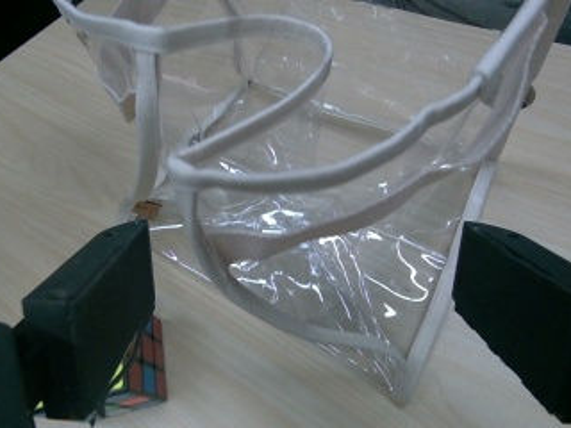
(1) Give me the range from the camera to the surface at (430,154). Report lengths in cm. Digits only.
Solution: 32.4
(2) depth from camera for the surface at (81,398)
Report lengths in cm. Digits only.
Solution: 6.5
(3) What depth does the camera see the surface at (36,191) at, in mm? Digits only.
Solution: 352
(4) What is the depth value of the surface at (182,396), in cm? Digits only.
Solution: 24.5
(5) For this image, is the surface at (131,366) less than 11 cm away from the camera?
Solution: No
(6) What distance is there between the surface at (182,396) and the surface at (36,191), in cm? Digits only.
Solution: 24.3
